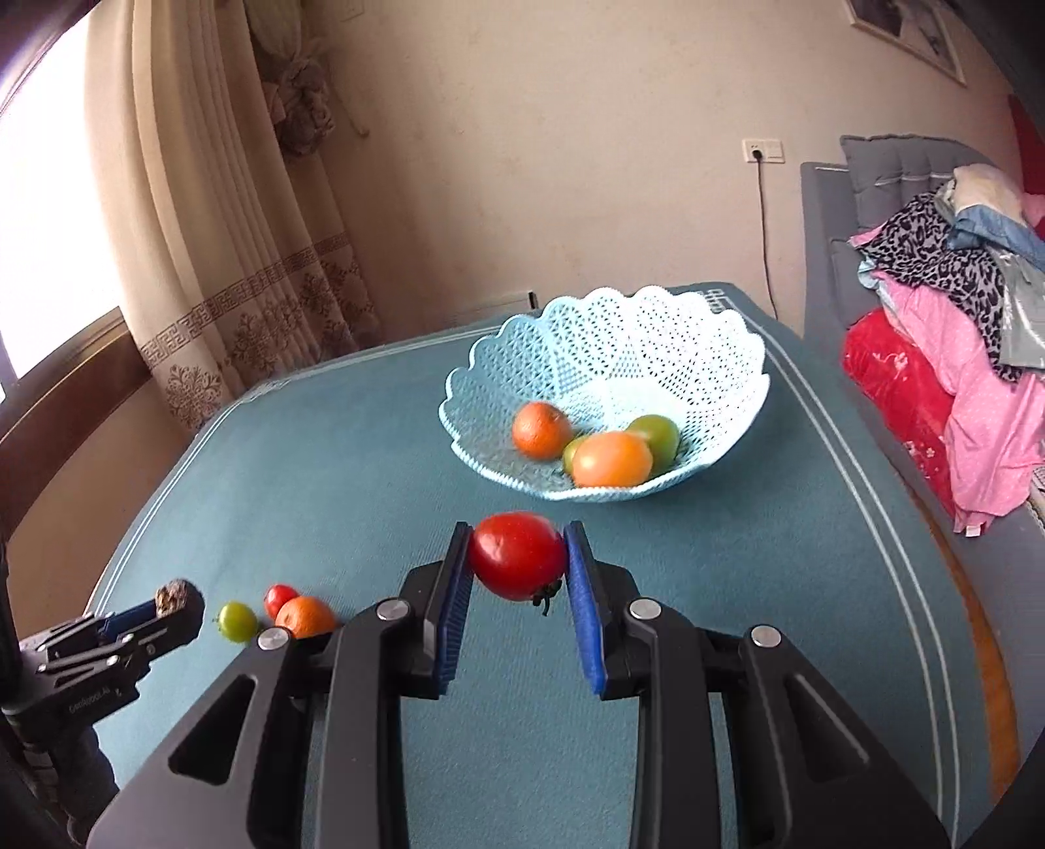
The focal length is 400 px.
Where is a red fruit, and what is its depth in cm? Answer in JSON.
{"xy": [516, 552], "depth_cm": 10.5}
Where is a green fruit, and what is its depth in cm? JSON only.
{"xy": [658, 432], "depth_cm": 22.5}
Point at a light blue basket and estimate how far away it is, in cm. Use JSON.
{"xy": [611, 358], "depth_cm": 33.3}
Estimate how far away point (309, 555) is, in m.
0.261
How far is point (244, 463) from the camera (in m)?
0.388
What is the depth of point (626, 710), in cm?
14.0
